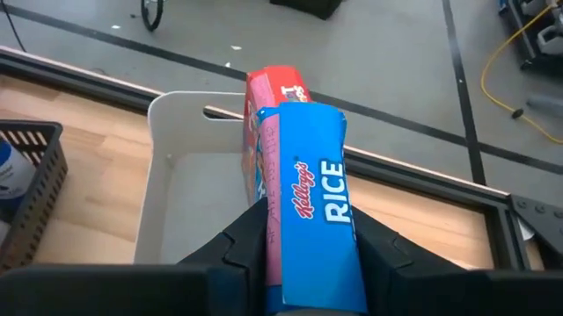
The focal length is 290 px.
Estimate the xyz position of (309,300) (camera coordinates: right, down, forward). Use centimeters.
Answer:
(0.7, 3.4, 6.8)

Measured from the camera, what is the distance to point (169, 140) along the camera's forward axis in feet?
0.865

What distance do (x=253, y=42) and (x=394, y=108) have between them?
0.946 m

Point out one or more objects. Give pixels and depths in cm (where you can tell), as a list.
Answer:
- blue Rice cereal box [307, 175]: 8.8 cm
- red cereal box [274, 86]
- pale grey bin [171, 150]: 27.5 cm

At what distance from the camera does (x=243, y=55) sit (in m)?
1.696

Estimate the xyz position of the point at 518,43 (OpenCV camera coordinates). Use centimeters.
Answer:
(189.2, -92.1, 223.6)

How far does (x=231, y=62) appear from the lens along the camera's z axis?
5.392 ft

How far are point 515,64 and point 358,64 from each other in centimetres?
131.3

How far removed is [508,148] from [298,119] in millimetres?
2004

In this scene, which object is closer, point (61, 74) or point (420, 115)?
point (61, 74)

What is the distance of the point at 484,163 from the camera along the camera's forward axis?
152.5 centimetres

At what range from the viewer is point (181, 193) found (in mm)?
272

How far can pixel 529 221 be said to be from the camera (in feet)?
0.963

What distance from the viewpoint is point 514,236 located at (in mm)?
287

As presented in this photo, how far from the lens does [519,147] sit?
1.645 meters

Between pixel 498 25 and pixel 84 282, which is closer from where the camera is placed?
pixel 84 282

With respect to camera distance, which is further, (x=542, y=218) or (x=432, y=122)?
(x=432, y=122)

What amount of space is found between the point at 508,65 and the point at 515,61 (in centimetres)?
11.7
